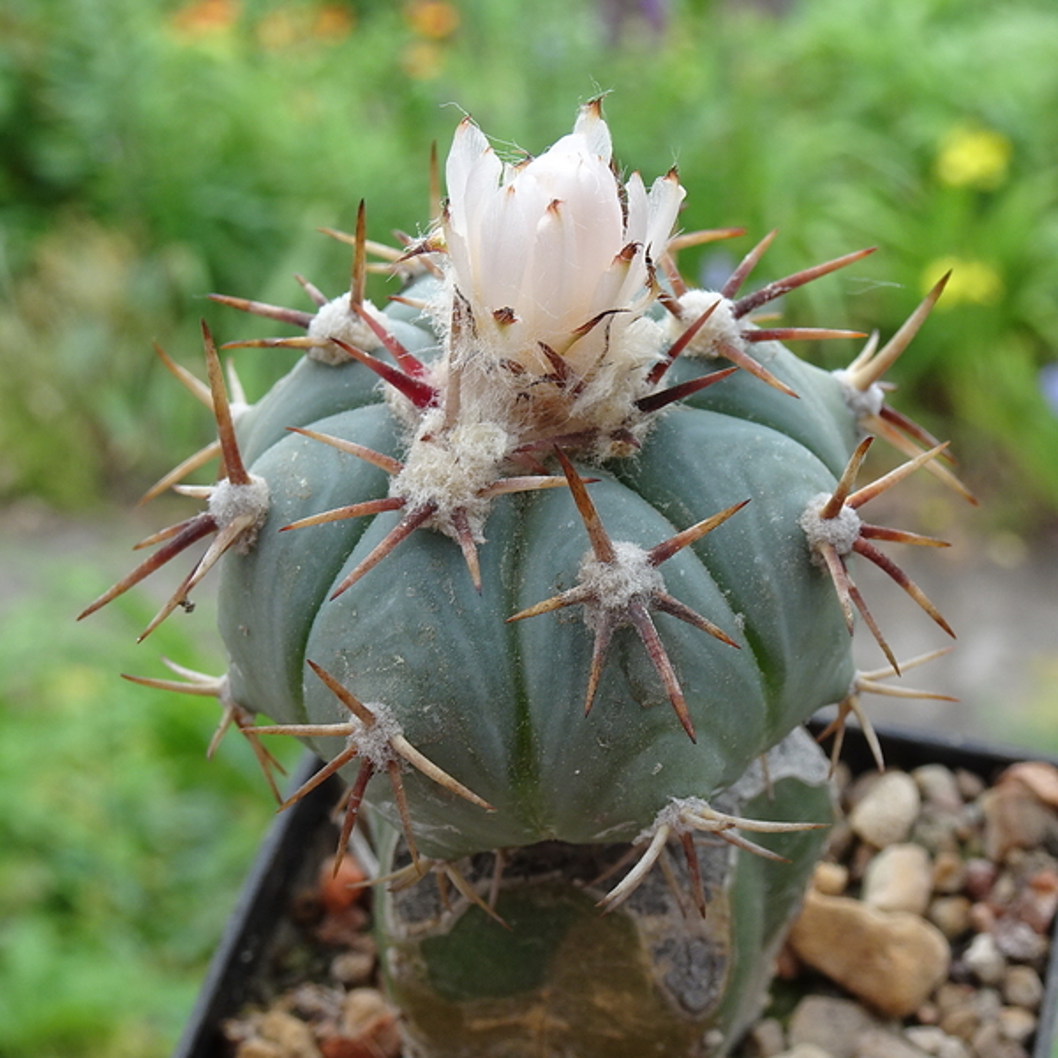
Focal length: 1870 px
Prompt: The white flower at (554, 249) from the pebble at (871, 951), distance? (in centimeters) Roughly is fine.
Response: 11

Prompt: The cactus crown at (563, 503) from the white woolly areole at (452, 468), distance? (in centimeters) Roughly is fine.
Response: 1

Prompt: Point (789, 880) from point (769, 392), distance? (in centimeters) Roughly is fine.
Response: 6

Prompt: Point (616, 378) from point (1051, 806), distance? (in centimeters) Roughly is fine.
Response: 12

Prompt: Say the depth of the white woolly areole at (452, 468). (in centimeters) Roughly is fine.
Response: 15

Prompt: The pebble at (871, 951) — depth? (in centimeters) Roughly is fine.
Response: 22

